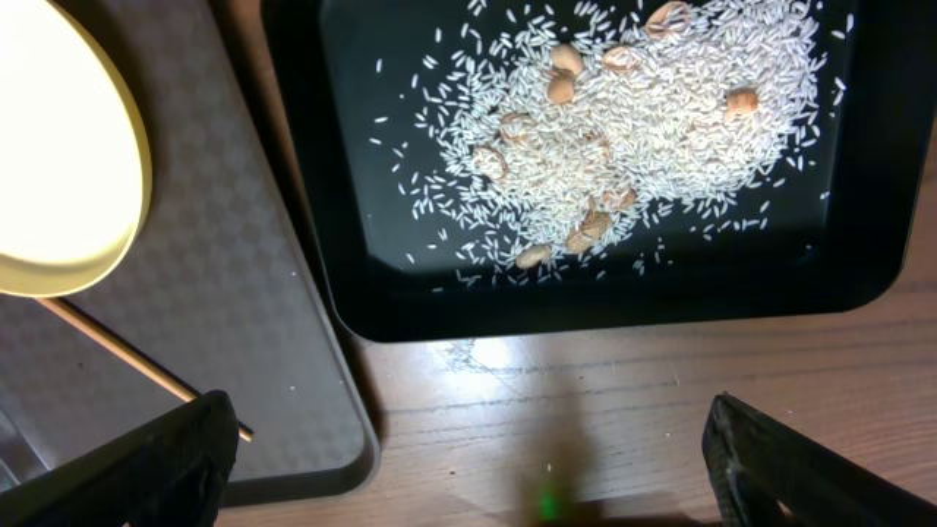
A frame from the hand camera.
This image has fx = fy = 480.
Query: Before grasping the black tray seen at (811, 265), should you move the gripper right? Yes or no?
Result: Yes
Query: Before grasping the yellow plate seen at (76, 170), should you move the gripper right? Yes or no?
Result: No
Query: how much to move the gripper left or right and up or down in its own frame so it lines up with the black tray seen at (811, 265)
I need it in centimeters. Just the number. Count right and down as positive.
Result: 18.6, 3.6
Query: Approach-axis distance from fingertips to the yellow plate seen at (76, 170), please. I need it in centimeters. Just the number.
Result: 20.1
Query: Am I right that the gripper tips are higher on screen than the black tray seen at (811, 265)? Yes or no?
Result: No
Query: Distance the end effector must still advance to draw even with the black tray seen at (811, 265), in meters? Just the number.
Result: 0.158
